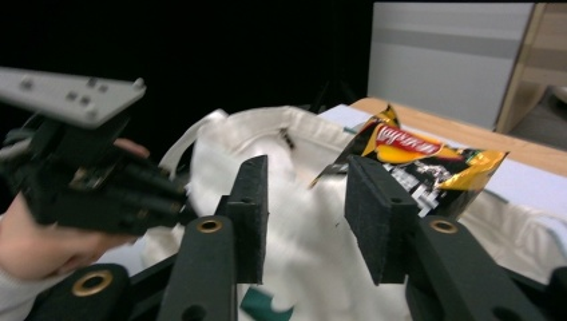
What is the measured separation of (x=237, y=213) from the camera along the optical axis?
7.3cm

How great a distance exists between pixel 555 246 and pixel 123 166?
379 mm

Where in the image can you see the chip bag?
(421, 161)

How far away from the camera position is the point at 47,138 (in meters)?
0.18

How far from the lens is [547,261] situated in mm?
261

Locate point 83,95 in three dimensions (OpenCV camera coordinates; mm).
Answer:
(-120, -39, 173)

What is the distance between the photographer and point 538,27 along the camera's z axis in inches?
42.88

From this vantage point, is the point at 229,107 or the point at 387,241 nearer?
the point at 387,241

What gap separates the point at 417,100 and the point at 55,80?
5.477 ft

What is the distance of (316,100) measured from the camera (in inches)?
63.06

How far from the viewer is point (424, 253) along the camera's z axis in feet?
0.22

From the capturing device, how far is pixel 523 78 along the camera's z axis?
1.20 meters

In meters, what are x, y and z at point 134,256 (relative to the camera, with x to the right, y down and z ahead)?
(-0.176, 0.114, 0.343)

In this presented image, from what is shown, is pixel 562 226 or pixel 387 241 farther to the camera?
pixel 562 226

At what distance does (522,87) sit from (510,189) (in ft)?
4.09

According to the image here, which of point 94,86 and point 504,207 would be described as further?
point 504,207

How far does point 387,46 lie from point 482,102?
54.7 centimetres

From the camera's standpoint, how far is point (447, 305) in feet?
0.18
